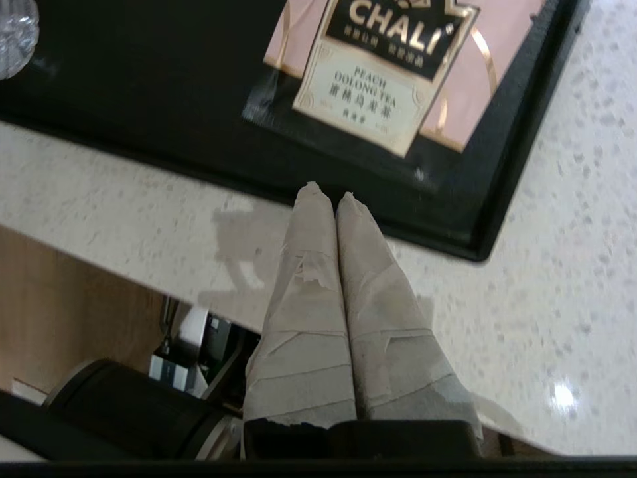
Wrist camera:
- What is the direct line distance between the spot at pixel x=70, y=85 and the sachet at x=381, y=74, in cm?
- 15.7 centimetres or so.
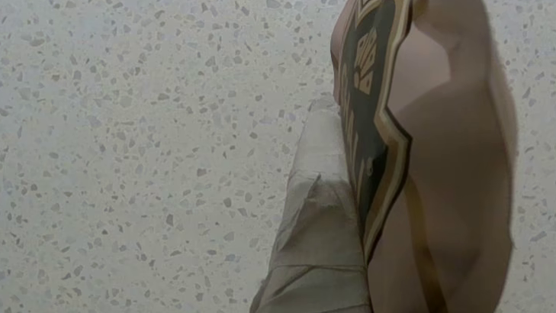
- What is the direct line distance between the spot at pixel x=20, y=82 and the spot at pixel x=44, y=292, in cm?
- 9.0 centimetres or so.
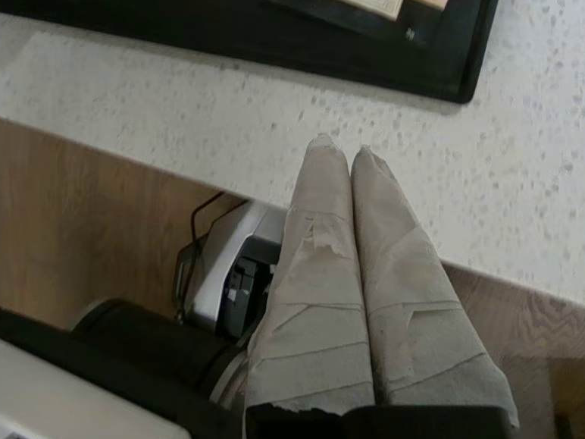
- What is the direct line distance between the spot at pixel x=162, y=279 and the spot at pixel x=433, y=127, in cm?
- 128.3 centimetres or so.
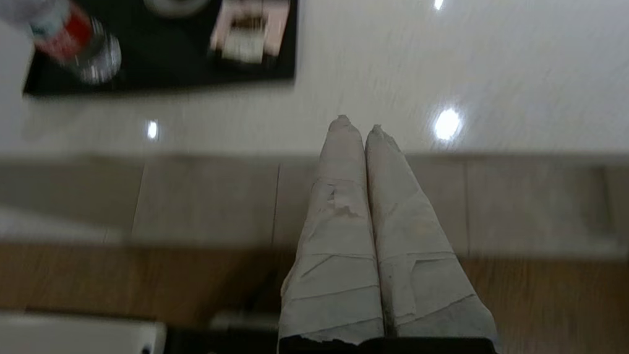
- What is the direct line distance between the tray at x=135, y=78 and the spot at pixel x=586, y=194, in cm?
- 116.0 centimetres or so.
